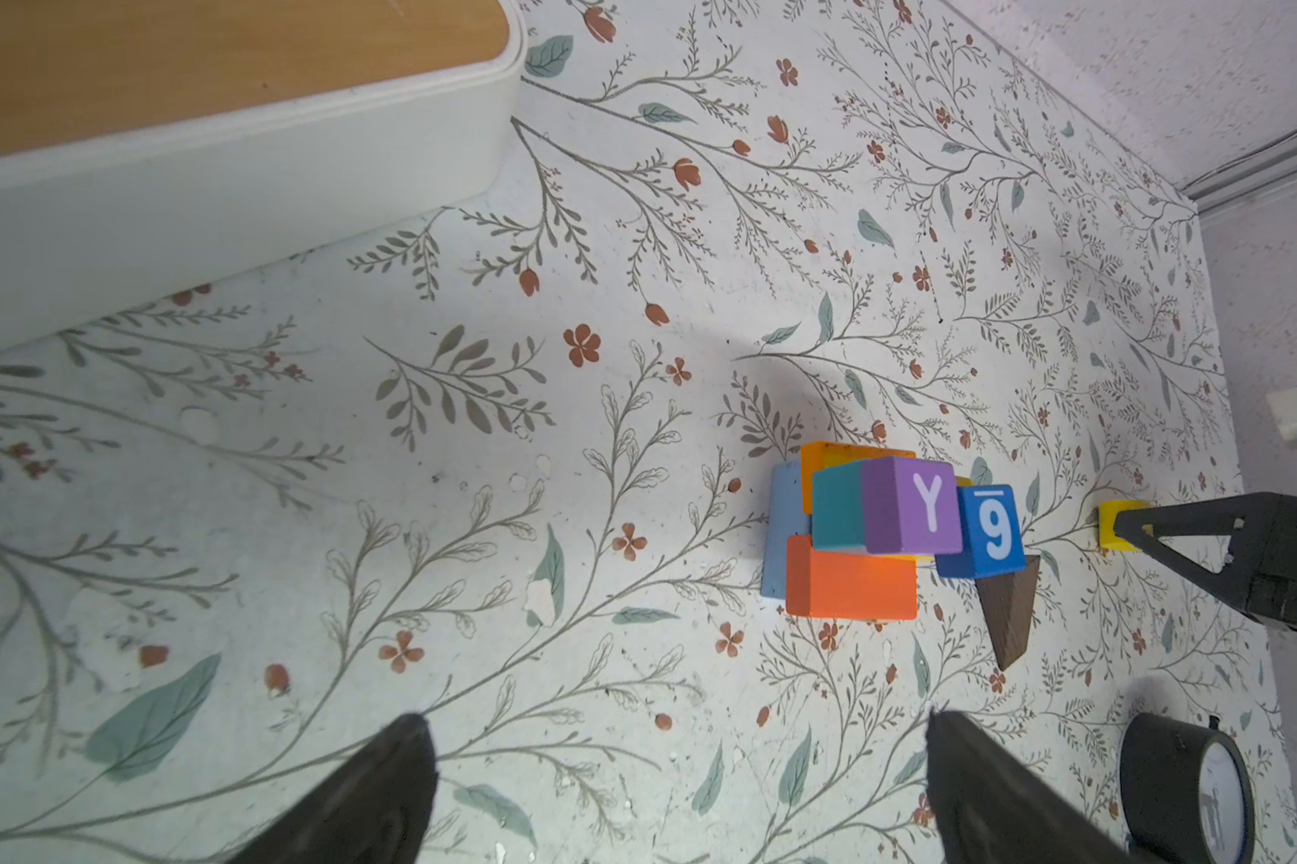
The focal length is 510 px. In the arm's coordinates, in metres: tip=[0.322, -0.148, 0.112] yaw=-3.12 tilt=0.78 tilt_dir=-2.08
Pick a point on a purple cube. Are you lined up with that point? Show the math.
Purple cube: at (908, 488)
Going straight down, the gripper lands at: (548, 651)
Offset right in the image ≈ 0.095 m
Offset up in the image ≈ 0.052 m
Image right, in the arm's axes = (cos(yaw), sin(yaw)) = (cos(-3.12), sin(-3.12)) = (-1.000, -0.022)
Image up, in the arm's axes = (-sin(yaw), cos(yaw)) = (0.022, -1.000)
Move = offset right · image right + offset up · image up = 0.095 · (-1.000, -0.022) + 0.052 · (0.022, -1.000) = (-0.094, -0.054) m
Goal = tip + move = (0.322, -0.148) + (-0.094, -0.054) = (0.228, -0.202) m
Distance to move = √((-0.094)² + (-0.054)²) = 0.108 m
Lined up (within 0.02 m)? 0.108 ≥ 0.02, so no
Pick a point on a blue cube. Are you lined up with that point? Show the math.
Blue cube: at (989, 555)
Going straight down, the gripper lands at: (548, 651)
Offset right in the image ≈ 0.133 m
Offset up in the image ≈ 0.032 m
Image right, in the arm's axes = (cos(yaw), sin(yaw)) = (cos(-3.12), sin(-3.12)) = (-1.000, -0.022)
Image up, in the arm's axes = (-sin(yaw), cos(yaw)) = (0.022, -1.000)
Move = offset right · image right + offset up · image up = 0.133 · (-1.000, -0.022) + 0.032 · (0.022, -1.000) = (-0.132, -0.035) m
Goal = tip + move = (0.322, -0.148) + (-0.132, -0.035) = (0.190, -0.183) m
Distance to move = √((-0.132)² + (-0.035)²) = 0.137 m
Lined up (within 0.02 m)? 0.137 ≥ 0.02, so no
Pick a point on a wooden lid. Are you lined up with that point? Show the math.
Wooden lid: at (103, 64)
Going straight down, the gripper lands at: (548, 651)
Offset right in the image ≈ -0.115 m
Offset up in the image ≈ 0.132 m
Image right, in the arm's axes = (cos(yaw), sin(yaw)) = (cos(-3.12), sin(-3.12)) = (-1.000, -0.022)
Image up, in the arm's axes = (-sin(yaw), cos(yaw)) = (0.022, -1.000)
Move = offset right · image right + offset up · image up = -0.115 · (-1.000, -0.022) + 0.132 · (0.022, -1.000) = (0.118, -0.129) m
Goal = tip + move = (0.322, -0.148) + (0.118, -0.129) = (0.440, -0.277) m
Distance to move = √(0.118² + (-0.129)²) = 0.175 m
Lined up (within 0.02 m)? 0.175 ≥ 0.02, so no
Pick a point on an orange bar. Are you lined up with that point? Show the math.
Orange bar: at (837, 586)
Going straight down, the gripper lands at: (548, 651)
Offset right in the image ≈ 0.103 m
Offset up in the image ≈ 0.021 m
Image right, in the arm's axes = (cos(yaw), sin(yaw)) = (cos(-3.12), sin(-3.12)) = (-1.000, -0.022)
Image up, in the arm's axes = (-sin(yaw), cos(yaw)) = (0.022, -1.000)
Move = offset right · image right + offset up · image up = 0.103 · (-1.000, -0.022) + 0.021 · (0.022, -1.000) = (-0.103, -0.023) m
Goal = tip + move = (0.322, -0.148) + (-0.103, -0.023) = (0.219, -0.171) m
Distance to move = √((-0.103)² + (-0.023)²) = 0.106 m
Lined up (within 0.02 m)? 0.106 ≥ 0.02, so no
